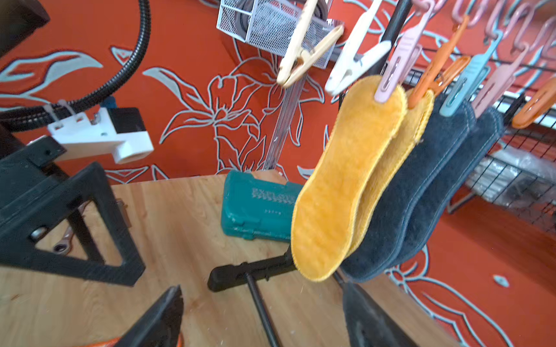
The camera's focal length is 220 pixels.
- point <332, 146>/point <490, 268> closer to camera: point <332, 146>
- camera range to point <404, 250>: 32 cm
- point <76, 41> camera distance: 37 cm
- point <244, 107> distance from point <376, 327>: 65 cm
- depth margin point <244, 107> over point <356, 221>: 41 cm
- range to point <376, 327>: 7 cm
